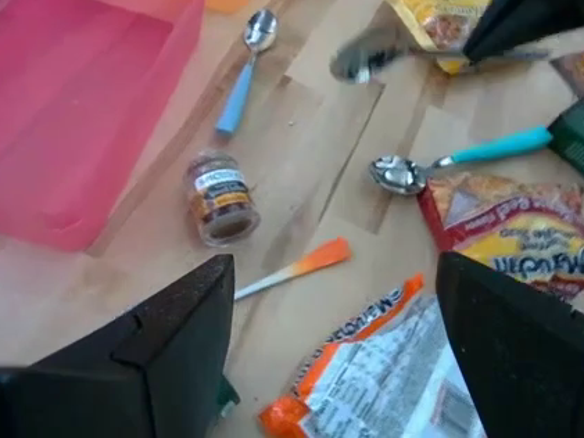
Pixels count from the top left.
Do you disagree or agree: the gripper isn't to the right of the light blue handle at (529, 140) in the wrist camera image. agree
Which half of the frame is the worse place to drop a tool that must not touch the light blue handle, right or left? right
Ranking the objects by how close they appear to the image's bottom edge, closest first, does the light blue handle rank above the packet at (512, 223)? no
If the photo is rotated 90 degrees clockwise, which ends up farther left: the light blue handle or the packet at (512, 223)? the packet
